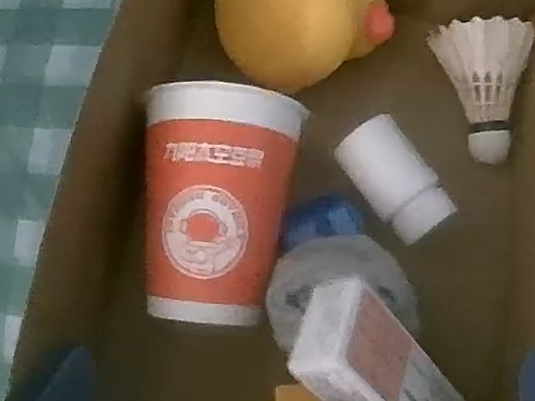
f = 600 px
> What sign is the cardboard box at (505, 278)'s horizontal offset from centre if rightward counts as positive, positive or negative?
positive
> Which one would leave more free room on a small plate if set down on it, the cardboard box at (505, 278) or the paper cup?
the paper cup
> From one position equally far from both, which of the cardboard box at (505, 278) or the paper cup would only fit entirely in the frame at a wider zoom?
the cardboard box
